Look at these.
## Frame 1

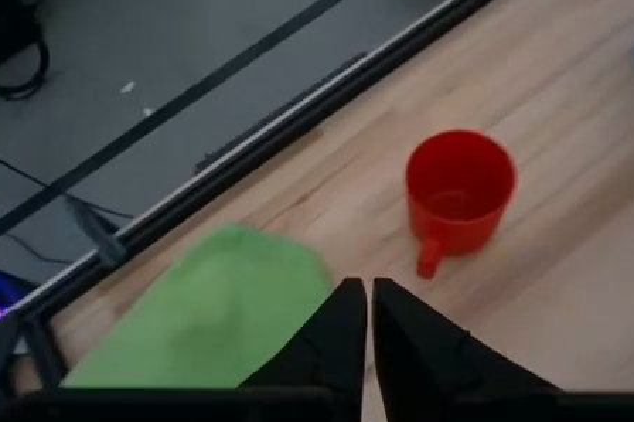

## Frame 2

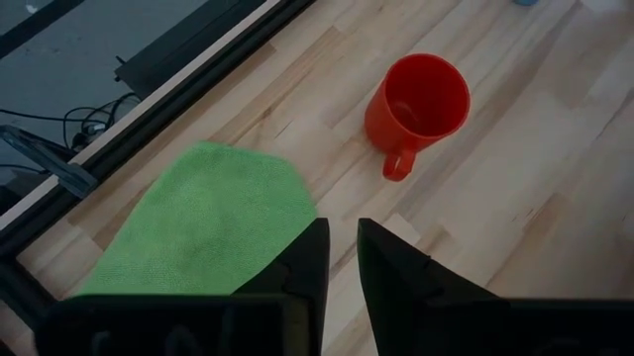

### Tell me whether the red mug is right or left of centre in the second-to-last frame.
right

